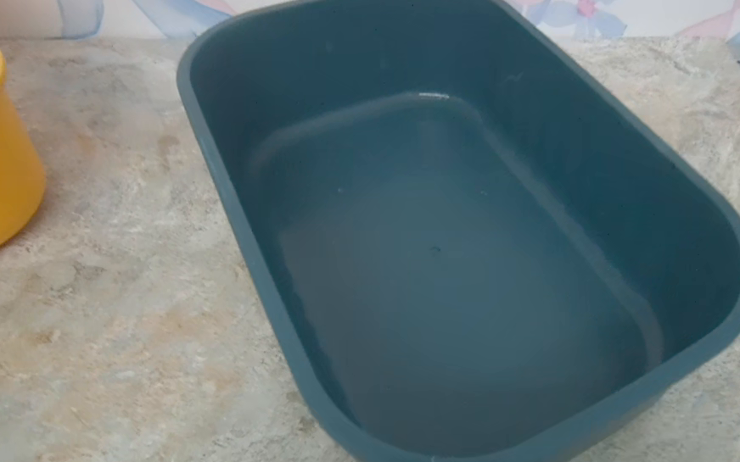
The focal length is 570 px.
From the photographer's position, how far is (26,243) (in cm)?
30.4

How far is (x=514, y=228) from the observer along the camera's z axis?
27.6 centimetres

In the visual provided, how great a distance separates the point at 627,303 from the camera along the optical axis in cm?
23.9

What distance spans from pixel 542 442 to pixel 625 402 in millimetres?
27

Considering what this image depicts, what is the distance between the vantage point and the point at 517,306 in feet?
0.810

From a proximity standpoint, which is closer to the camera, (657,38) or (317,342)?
(317,342)

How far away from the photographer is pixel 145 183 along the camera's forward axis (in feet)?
1.071

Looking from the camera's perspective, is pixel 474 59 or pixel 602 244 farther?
pixel 474 59

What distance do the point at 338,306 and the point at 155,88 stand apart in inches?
7.98

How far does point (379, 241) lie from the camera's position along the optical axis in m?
0.280

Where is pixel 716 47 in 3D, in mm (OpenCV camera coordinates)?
(247, -123, 378)

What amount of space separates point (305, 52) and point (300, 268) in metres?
0.111

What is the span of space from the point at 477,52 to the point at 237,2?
196 mm

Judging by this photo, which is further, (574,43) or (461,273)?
(574,43)

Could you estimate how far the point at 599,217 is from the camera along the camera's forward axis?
0.255 m

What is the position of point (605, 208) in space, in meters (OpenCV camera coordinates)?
(0.110, -0.010, 0.251)

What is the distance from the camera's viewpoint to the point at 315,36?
0.313 m

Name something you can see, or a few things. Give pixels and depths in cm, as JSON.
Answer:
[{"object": "teal tub", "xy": [459, 245], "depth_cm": 27.3}]
